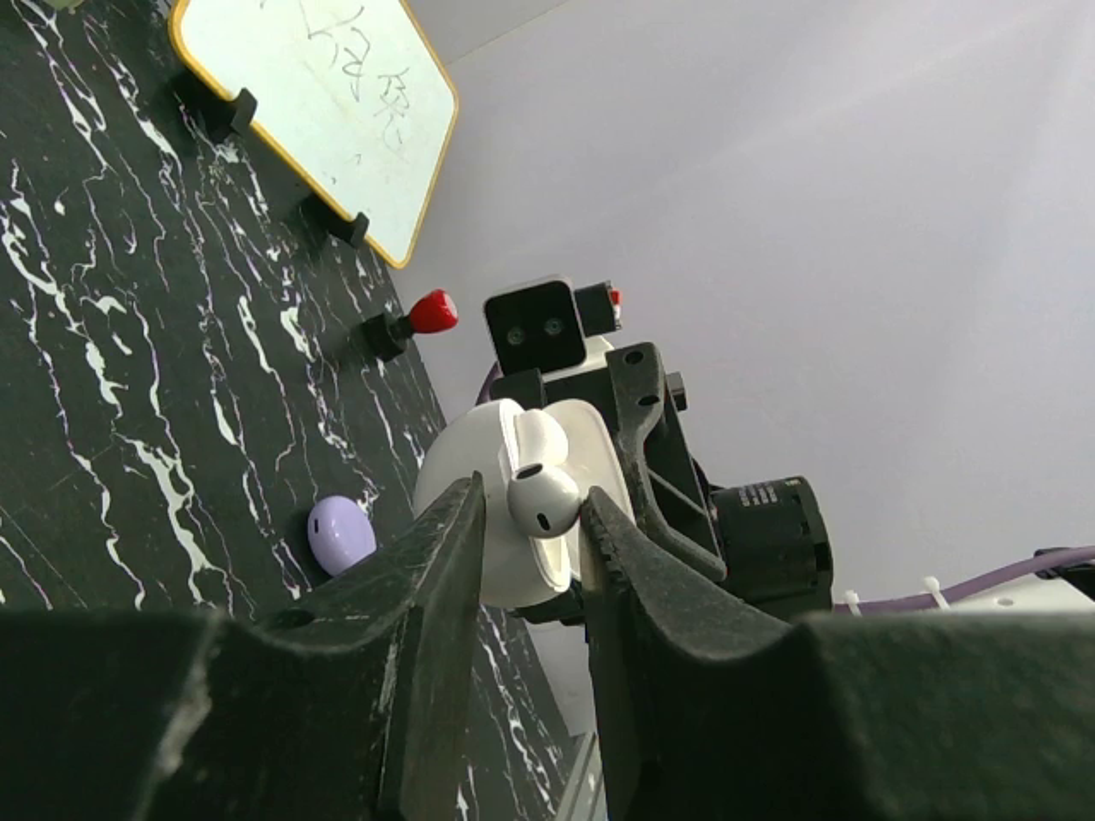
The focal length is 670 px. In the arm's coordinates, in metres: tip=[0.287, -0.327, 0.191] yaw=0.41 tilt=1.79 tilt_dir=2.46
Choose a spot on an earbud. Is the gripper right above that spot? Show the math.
Earbud: at (541, 495)
Spot straight below the gripper: (526, 500)
Offset right in the picture ≈ -0.002 m
Offset up in the picture ≈ -0.004 m
Picture right, in the arm's axes = (cos(yaw), sin(yaw)) = (cos(0.41), sin(0.41)) = (0.917, 0.399)
Picture up, in the arm's axes = (-sin(yaw), cos(yaw)) = (-0.399, 0.917)
Move = offset right · picture right + offset up · picture up = -0.002 · (0.917, 0.399) + (-0.004) · (-0.399, 0.917) = (0.000, -0.004) m
New position = tip + move = (0.287, -0.327) + (0.000, -0.004) = (0.287, -0.331) m
Distance to move = √(0.000² + (-0.004)²) = 0.004 m
Lined up (within 0.02 m)? 0.004 < 0.02, so yes
